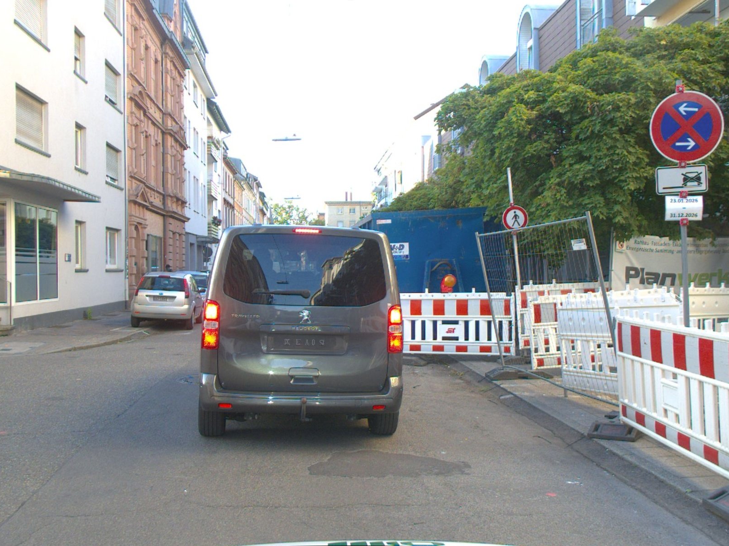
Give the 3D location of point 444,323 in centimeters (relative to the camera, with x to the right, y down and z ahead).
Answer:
(152, 92, 1395)

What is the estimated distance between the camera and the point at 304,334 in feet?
20.8

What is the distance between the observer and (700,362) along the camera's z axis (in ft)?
17.3

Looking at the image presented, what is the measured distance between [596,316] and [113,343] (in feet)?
36.5

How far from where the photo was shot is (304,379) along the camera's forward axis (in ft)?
20.7

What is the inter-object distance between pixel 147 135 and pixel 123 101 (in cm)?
427

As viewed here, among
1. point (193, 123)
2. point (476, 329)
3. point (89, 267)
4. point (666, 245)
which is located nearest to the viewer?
point (666, 245)

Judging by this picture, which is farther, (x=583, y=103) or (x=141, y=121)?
(x=141, y=121)

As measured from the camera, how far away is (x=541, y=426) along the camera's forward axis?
7441 mm

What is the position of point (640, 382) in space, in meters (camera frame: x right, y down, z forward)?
(2.38, 0.90, 6.40)

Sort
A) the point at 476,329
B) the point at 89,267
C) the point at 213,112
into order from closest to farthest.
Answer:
the point at 476,329, the point at 89,267, the point at 213,112

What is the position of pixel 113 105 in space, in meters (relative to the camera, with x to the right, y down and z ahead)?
(-9.32, -5.95, 27.09)

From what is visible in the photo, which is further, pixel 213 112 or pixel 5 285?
pixel 213 112

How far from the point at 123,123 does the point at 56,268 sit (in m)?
9.16

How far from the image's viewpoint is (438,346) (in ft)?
40.7

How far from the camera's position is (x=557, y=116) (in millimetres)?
13979

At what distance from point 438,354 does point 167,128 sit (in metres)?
25.5

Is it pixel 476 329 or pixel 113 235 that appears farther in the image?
pixel 113 235

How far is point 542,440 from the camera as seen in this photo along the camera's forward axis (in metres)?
6.85

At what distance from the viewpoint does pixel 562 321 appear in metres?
8.72

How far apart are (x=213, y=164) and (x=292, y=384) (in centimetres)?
5155

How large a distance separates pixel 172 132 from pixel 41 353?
895 inches

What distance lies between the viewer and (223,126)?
5836cm
